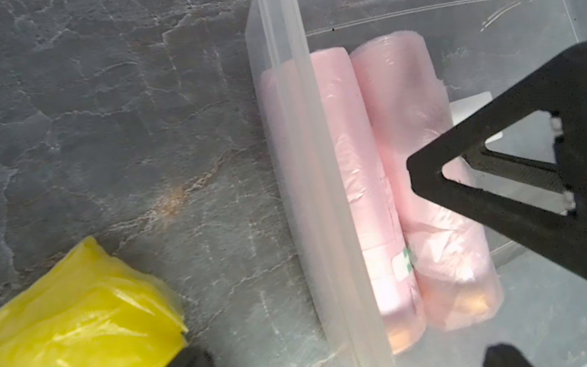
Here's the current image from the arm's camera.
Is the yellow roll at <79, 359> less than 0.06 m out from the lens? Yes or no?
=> no
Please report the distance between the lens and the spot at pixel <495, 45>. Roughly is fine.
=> 26 cm
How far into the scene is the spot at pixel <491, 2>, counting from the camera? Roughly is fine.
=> 27 cm
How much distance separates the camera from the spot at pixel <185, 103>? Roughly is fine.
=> 21 cm
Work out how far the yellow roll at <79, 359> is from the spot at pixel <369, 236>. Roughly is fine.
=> 11 cm
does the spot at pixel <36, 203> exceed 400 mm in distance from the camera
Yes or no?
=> no
